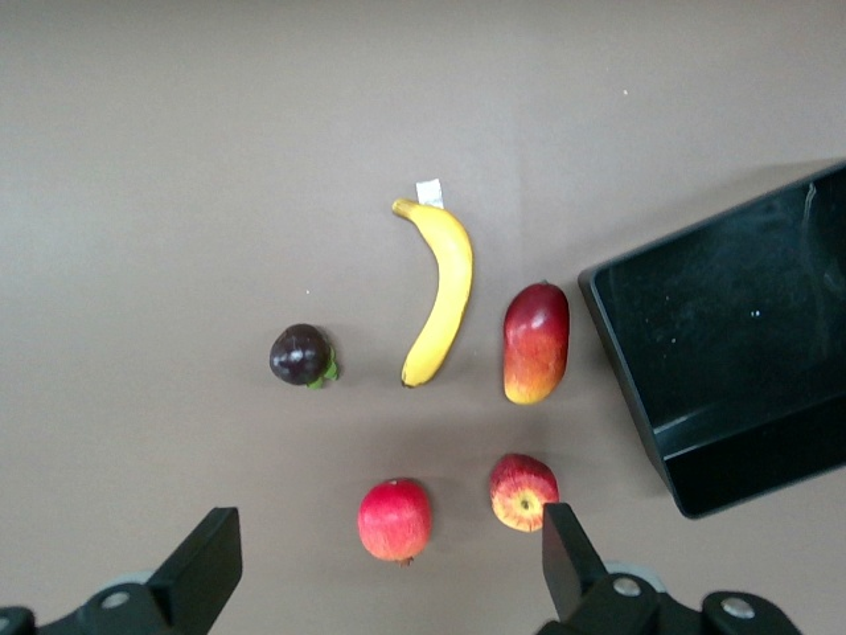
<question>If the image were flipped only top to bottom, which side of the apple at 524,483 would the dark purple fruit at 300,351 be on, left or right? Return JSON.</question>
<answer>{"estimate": "left"}</answer>
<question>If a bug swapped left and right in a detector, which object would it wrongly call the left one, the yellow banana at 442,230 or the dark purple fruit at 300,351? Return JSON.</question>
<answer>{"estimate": "the yellow banana"}</answer>
